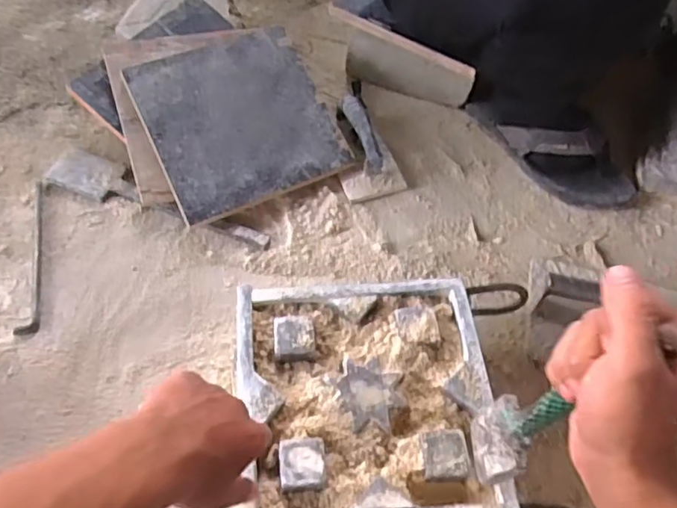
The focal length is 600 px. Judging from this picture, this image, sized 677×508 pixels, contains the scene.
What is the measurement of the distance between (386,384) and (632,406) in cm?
26.9

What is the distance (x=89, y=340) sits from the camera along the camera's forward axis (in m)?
0.695

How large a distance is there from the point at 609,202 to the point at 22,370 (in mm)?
775

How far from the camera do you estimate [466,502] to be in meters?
0.522

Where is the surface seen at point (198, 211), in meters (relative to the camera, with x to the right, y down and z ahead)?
(-0.182, -0.056, 0.771)

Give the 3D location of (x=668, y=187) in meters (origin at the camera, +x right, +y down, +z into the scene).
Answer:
(0.459, -0.093, 0.857)

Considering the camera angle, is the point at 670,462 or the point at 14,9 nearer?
the point at 670,462

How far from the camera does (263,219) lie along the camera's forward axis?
80.7 cm

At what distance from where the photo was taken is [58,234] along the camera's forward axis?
780 millimetres

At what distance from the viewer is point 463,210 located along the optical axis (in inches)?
32.83

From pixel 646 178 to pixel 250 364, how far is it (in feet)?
2.080

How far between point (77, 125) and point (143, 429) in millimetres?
689

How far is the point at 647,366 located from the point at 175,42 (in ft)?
2.535

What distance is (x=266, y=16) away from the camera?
3.578 ft

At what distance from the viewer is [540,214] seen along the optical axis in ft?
2.731

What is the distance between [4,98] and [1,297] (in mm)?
357

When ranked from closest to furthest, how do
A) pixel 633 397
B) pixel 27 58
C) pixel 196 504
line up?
pixel 633 397 → pixel 196 504 → pixel 27 58

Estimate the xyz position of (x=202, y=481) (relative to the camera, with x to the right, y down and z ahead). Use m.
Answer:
(-0.085, 0.142, 0.371)

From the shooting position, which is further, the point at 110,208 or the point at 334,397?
the point at 110,208

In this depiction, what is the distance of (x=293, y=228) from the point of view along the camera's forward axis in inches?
31.49

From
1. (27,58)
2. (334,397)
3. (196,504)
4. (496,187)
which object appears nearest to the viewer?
(196,504)

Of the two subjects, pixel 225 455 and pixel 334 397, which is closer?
pixel 225 455

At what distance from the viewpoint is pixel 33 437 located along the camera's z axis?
2.085ft
